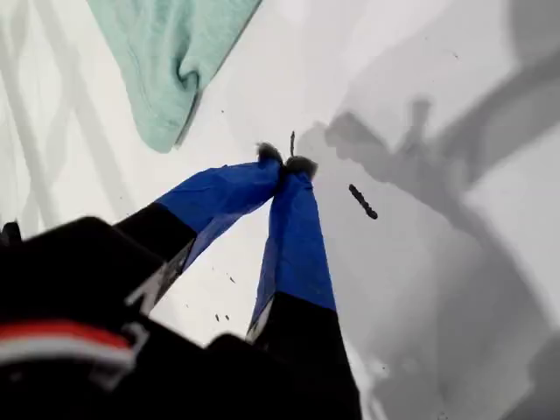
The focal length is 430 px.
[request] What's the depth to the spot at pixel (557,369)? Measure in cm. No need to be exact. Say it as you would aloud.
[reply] thirteen centimetres
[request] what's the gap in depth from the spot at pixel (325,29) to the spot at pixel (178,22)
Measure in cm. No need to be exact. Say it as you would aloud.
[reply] five centimetres
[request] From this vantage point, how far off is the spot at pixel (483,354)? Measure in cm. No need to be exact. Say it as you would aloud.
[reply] fourteen centimetres
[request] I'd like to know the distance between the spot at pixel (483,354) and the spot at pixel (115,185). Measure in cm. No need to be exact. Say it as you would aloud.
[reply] twenty-seven centimetres
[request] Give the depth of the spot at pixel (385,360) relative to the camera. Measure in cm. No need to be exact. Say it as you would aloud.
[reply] seventeen centimetres
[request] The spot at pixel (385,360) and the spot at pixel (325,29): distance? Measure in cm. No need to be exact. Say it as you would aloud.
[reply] thirteen centimetres
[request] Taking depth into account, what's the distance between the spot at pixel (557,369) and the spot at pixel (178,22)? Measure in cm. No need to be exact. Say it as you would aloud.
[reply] twenty-one centimetres
